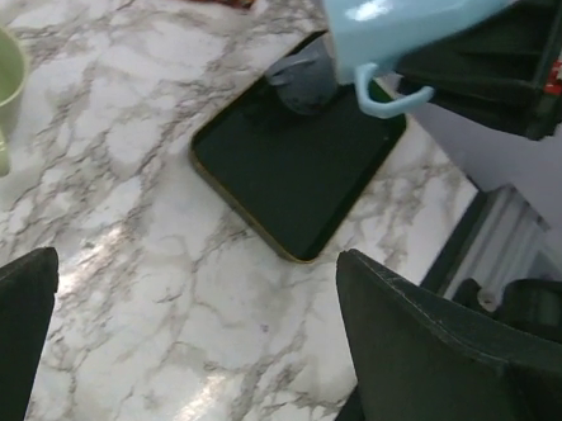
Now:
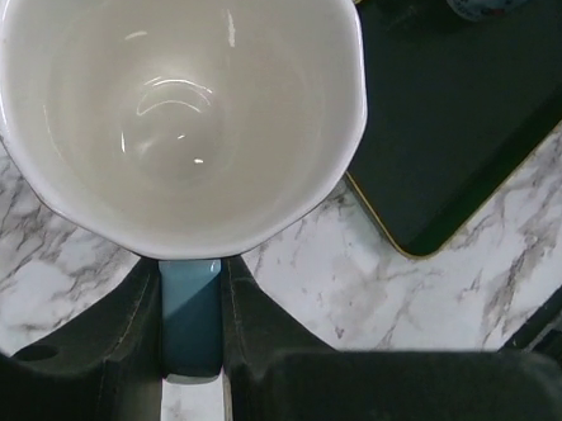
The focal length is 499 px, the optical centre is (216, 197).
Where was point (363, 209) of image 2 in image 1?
[262, 238]
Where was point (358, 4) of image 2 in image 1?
[222, 111]
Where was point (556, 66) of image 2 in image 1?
[370, 138]
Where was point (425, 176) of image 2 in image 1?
[299, 213]
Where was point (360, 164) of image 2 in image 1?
[255, 206]
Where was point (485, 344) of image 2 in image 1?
hidden
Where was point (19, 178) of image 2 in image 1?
[16, 233]
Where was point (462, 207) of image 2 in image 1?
[329, 229]
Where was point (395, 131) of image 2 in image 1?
[271, 185]
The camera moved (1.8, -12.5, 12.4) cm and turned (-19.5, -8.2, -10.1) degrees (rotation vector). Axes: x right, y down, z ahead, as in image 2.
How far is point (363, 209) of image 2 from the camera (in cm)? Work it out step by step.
Match in image 1: (262, 238)
Lens distortion: small
Corrected for the turn = (262, 238) rotated by (19.5, 8.2, 10.1) degrees = (345, 79)
Disparity in y = 79 - 209 = -130 px
Pixels from centre = 79 - 197 = -118 px
Depth = (focal length * move down - pixels from centre * move ahead) / disparity = (499 * (-12.5) - (-118) * 12.4) / (-130) = (-6237.5 - (-1463.2)) / (-130) = -4774.3 / (-130) = 36.7 cm
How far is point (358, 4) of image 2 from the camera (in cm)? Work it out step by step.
Match in image 1: (222, 111)
Lens distortion: small
Corrected for the turn = (222, 111) rotated by (19.5, 8.2, 10.1) degrees = (334, -75)
Disparity in y = -75 - 4 = -79 px
Pixels from centre = -75 - 197 = -272 px
Depth = (focal length * move down - pixels from centre * move ahead) / disparity = (499 * (-12.5) - (-272) * 12.4) / (-79) = (-6237.5 - (-3372.8)) / (-79) = -2864.7 / (-79) = 36.3 cm
